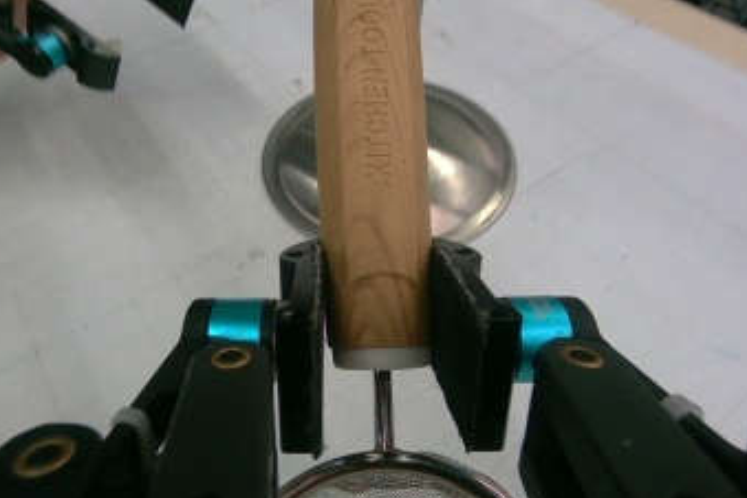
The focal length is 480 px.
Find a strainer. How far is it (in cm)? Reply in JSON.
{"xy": [382, 488], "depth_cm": 8.6}
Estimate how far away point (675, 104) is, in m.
0.304
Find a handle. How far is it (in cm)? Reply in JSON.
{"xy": [369, 69], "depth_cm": 9.2}
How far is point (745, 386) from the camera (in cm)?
20.1
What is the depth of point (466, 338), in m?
0.071
